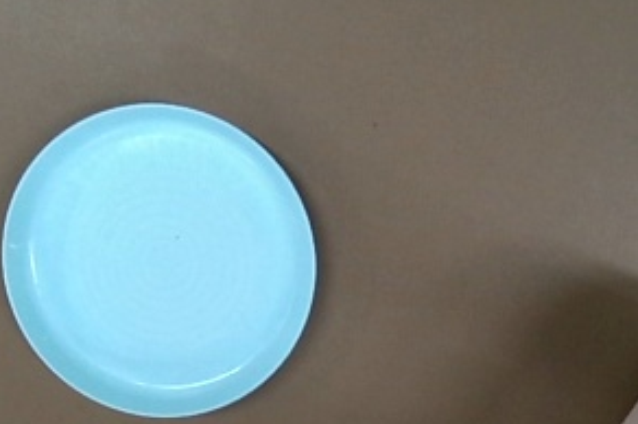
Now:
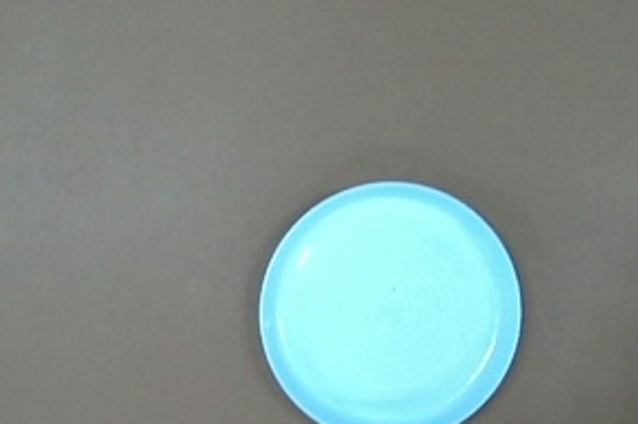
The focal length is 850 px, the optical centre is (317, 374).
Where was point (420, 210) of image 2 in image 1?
[231, 154]
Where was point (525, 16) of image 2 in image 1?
out of view
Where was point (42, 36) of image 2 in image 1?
out of view
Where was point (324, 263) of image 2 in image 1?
[102, 180]
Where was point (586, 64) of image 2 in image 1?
[480, 39]
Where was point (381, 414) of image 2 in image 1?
[126, 372]
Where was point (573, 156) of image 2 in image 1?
[430, 145]
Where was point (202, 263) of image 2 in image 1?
out of view
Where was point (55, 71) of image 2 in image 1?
out of view
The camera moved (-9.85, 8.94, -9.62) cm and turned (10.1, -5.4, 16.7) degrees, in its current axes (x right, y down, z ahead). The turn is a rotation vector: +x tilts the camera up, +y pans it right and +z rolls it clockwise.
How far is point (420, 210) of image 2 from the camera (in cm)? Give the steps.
Match in image 1: (231, 154)
Lens distortion: small
With the camera's turn undone = (231, 154) rotated by (-10.1, 5.4, -16.7) degrees = (276, 329)
Disparity in x = 276 - 420 = -144 px
Pixels from centre = 276 - 317 = -41 px
Depth = (focal length * move right - pixels from centre * move ahead) / disparity = (850 * (-9.85) - (-41) * (-9.62)) / (-144) = (-8372.5 - 394.42) / (-144) = -8766.92 / (-144) = 60.9 cm
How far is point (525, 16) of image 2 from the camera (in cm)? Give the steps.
Match in image 1: out of view, so can't triangulate
Estimated depth: about 59.8 cm
